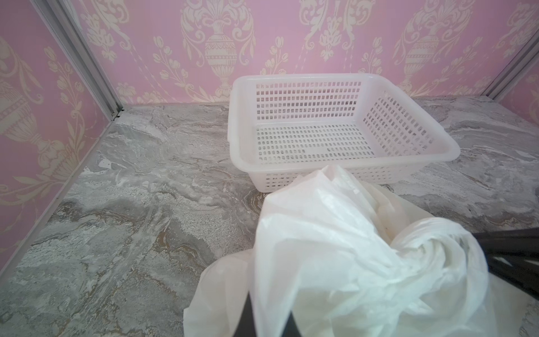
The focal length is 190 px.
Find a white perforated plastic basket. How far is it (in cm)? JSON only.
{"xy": [306, 122], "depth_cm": 49.4}
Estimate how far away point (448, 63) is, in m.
0.564
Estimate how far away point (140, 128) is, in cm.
46.2
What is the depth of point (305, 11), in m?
0.443
